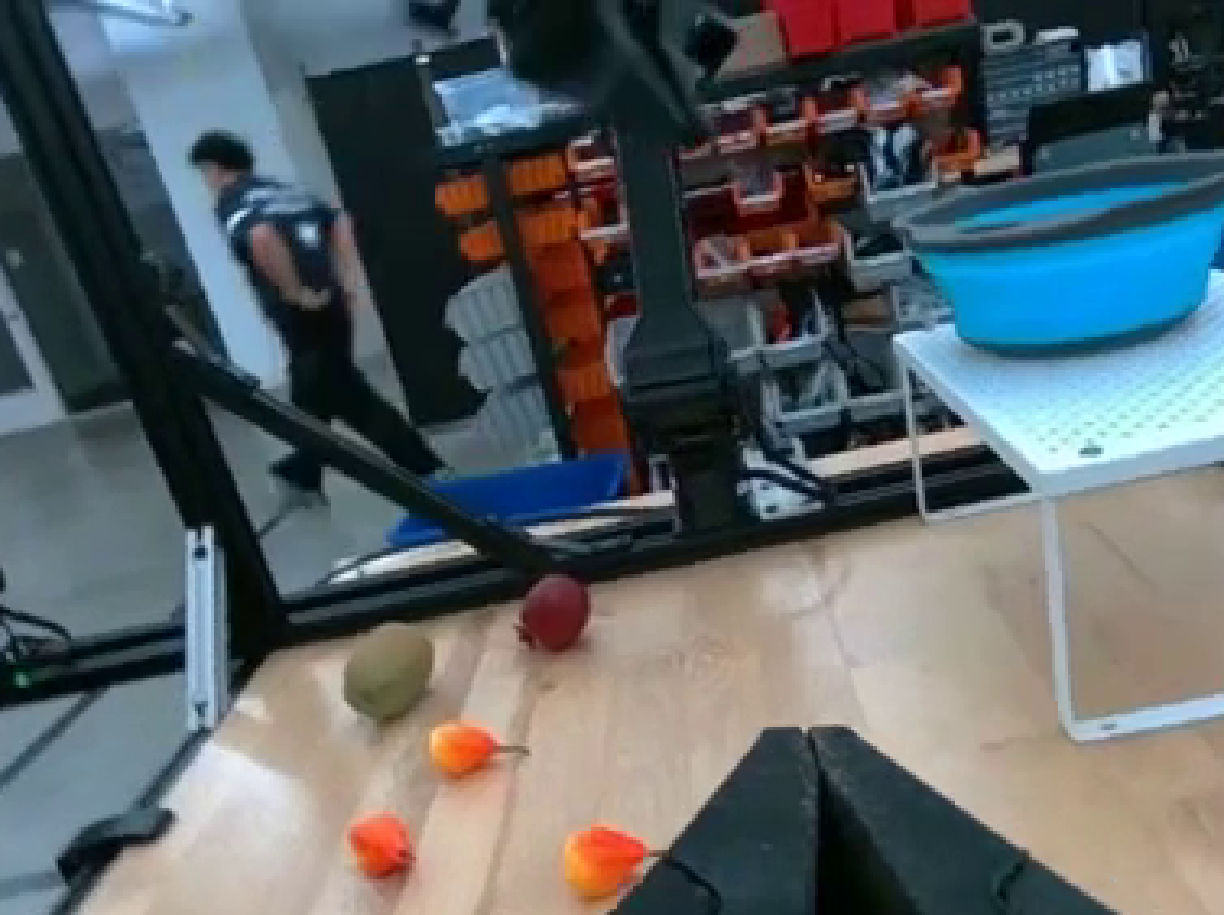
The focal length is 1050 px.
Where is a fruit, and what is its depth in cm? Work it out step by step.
Position in the image: (387, 670)
Endpoints: (372, 718), (403, 626)
Size in the image = √((403 - 372)² + (718 - 626)²) = 97 px
Actual size ≈ 6.4 cm
Depth = focal length · actual size / size in the image = 1050 · 6.4 / 97 = 69.3 cm
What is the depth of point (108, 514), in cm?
421.2
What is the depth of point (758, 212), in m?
2.28
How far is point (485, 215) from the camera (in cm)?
261.8
